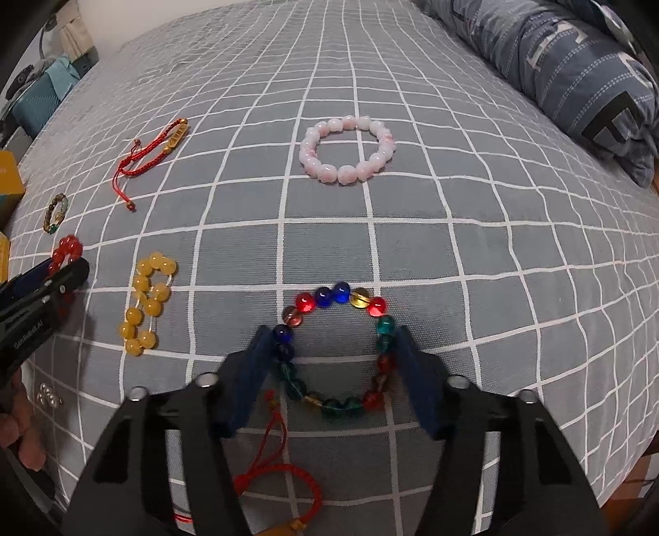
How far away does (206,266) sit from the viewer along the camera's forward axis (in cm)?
12.6

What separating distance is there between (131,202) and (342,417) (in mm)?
197

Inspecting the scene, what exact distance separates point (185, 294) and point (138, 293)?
33mm

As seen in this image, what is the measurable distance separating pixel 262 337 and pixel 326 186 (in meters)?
0.10

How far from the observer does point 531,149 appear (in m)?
0.18

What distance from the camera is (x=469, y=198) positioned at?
0.15m

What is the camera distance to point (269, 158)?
0.16 meters

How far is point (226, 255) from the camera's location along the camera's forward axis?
5.09 inches

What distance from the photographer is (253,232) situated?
13.5 centimetres

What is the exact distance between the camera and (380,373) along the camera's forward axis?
0.362 ft

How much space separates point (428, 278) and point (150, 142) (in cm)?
27.5

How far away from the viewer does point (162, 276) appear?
121 mm

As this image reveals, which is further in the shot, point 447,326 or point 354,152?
point 354,152

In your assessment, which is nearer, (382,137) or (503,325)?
(503,325)

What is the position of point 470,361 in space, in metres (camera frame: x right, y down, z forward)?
(0.069, 0.048, 0.111)

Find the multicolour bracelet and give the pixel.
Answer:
(338, 346)

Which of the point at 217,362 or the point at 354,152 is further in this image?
the point at 354,152

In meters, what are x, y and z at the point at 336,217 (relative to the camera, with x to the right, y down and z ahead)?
(0.000, -0.028, 0.141)
